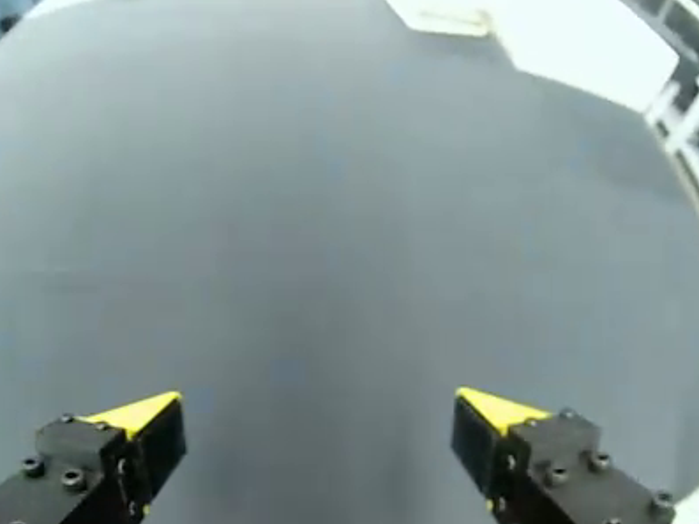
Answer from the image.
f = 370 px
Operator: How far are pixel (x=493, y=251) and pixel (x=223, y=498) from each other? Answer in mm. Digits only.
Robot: 269
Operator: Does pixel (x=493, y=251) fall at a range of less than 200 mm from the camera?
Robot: no
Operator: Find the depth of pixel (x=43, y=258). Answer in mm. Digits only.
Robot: 234
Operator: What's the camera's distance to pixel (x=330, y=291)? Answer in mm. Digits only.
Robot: 259
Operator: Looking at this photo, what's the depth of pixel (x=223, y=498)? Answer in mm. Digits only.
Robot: 183
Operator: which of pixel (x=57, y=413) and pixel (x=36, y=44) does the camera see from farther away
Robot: pixel (x=36, y=44)
